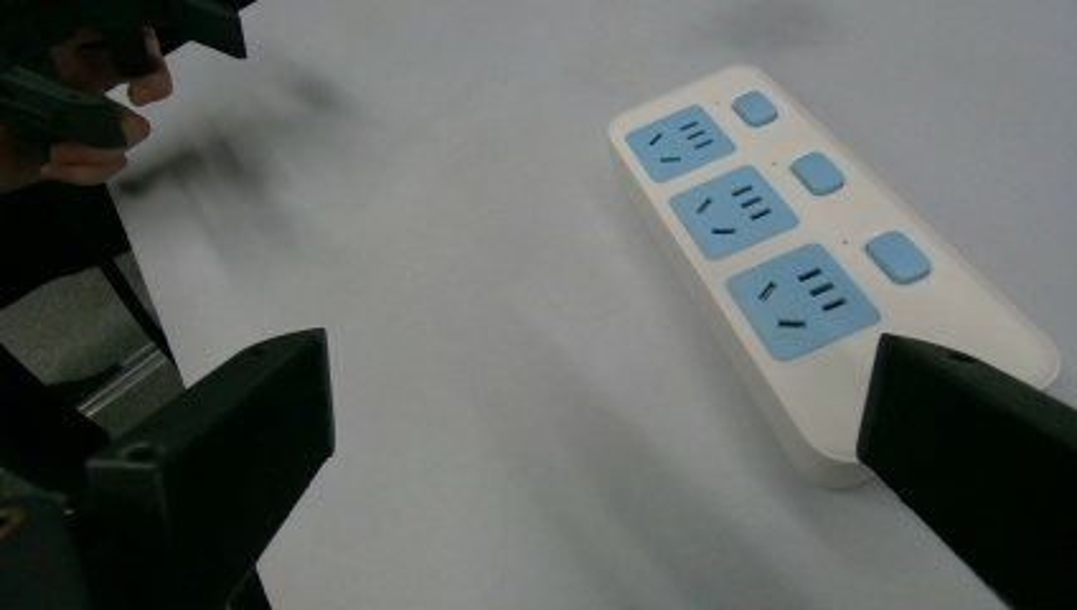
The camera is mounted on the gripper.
What's the actual width across the blue switch button at pixel column 900, row 257 (millimetres)?
Approximately 17mm.
